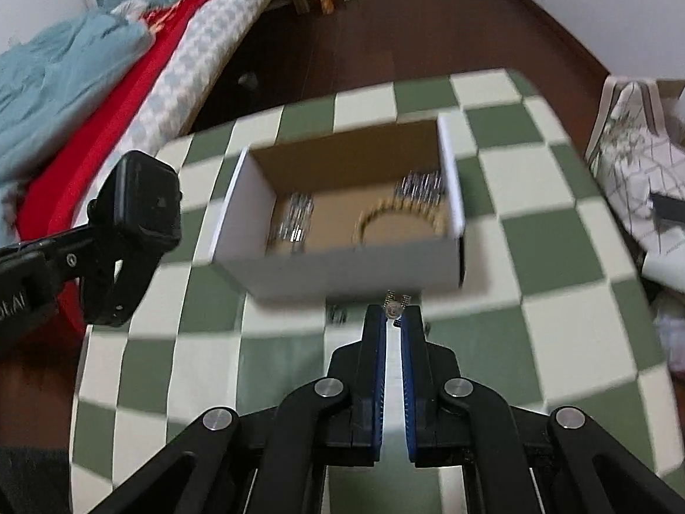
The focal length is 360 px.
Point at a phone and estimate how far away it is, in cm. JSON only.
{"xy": [669, 210], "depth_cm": 53.1}
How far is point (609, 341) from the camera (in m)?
0.225
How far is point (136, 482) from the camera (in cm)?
3.9
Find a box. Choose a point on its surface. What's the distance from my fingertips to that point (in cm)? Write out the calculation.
Where the fingertips would meet: at (395, 323), depth ≈ 12.9 cm
Box: at (357, 168), depth ≈ 33.5 cm
Ahead = object depth − fingertip depth = 33.5 − 12.9 = 20.6 cm
Right of the fingertips ≈ -3.4 cm
Down from the fingertips ≈ -8.9 cm
Distance = √(ahead² + right² + down²) = √(20.6² + (-3.4)² + (-8.9)²) = 22.7 cm
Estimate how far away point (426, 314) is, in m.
0.267
